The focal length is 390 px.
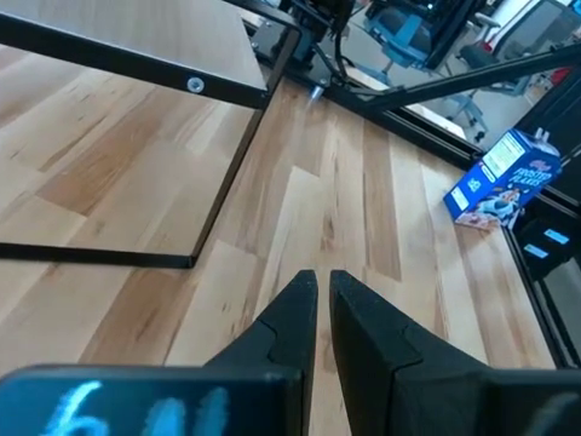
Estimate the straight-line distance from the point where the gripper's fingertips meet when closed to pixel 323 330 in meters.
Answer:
0.198

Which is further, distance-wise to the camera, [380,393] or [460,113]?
[460,113]

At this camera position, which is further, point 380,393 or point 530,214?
point 530,214

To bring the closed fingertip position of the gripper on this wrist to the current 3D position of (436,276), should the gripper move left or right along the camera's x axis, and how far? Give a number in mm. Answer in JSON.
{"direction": "right", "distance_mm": 140}

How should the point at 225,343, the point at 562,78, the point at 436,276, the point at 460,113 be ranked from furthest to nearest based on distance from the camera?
1. the point at 460,113
2. the point at 562,78
3. the point at 436,276
4. the point at 225,343

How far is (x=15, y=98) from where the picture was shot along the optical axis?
31.6 centimetres

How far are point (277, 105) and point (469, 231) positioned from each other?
11.55 inches

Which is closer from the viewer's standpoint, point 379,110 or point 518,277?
point 518,277

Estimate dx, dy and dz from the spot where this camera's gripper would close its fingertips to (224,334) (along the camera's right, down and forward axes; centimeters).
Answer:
(-5.4, 5.7, 14.9)

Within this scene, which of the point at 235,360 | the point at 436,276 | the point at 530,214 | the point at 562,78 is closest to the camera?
the point at 235,360

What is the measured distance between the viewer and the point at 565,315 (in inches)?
85.88

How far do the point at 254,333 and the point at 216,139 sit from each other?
0.349m

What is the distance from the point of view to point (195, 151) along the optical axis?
0.371 meters

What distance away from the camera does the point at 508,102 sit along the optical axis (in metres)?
3.345

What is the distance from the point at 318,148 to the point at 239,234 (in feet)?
0.640

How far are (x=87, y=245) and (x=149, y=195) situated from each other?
0.219 ft

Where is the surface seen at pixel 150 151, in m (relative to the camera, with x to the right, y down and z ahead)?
(-0.122, -0.058, 0.344)

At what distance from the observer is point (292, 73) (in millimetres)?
560

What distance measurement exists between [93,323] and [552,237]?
0.721 metres

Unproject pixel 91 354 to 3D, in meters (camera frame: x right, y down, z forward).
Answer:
(-0.110, 0.075, 0.215)

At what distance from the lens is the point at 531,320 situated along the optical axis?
42.7 centimetres

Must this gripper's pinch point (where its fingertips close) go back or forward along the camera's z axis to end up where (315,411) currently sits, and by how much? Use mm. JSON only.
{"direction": "forward", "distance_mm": 140}

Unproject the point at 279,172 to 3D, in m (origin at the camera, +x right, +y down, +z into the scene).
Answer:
(-0.012, -0.047, 0.406)

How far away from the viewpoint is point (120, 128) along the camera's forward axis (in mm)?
346

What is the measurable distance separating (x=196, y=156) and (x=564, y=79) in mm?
506

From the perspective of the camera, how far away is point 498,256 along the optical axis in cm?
49.2

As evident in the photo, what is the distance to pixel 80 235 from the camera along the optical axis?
0.853ft
